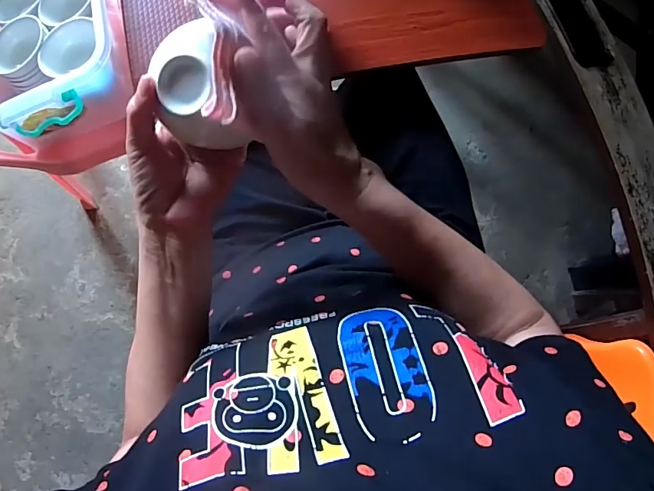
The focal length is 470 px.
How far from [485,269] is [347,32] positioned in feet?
1.212

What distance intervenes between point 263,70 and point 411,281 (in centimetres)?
18.7

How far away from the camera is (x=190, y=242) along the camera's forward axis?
34.2 cm

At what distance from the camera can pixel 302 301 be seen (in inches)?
16.33

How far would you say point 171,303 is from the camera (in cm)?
35.3

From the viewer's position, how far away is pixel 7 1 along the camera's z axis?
555mm

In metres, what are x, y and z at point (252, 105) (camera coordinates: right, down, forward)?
(-0.045, -0.086, 0.278)

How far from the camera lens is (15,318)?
991 millimetres

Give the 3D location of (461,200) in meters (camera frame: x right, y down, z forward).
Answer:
(0.178, -0.058, 0.605)

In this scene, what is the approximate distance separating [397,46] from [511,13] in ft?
0.639

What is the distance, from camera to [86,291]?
102.7 cm

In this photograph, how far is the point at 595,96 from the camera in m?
0.628

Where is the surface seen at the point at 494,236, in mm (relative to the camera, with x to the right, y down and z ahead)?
(426, -20, 1144)

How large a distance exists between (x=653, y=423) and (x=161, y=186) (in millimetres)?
769

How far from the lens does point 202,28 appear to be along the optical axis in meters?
0.283

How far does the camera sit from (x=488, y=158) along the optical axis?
3.825 feet

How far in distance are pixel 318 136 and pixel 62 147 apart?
504 millimetres
